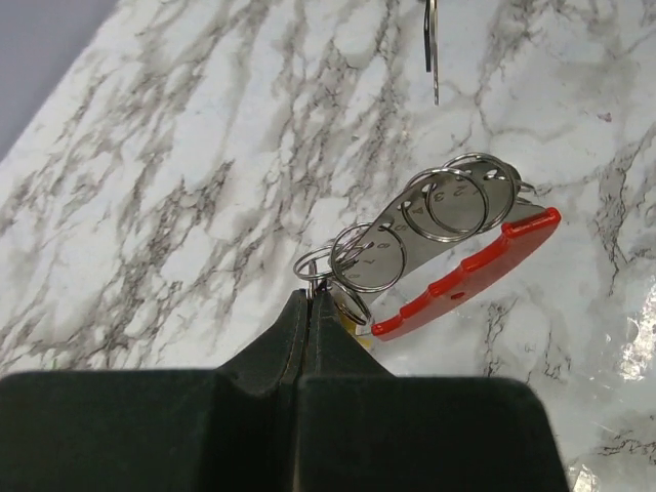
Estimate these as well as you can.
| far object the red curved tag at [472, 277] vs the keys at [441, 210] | the red curved tag |
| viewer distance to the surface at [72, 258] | 40.8cm |
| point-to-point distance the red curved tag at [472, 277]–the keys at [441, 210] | 5.6cm |
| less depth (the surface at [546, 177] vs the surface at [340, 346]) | the surface at [340, 346] |
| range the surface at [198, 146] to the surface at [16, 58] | 29.1cm |
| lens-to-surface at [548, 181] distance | 27.7cm |
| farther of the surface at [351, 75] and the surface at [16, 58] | the surface at [16, 58] |
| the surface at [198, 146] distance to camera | 39.9cm |
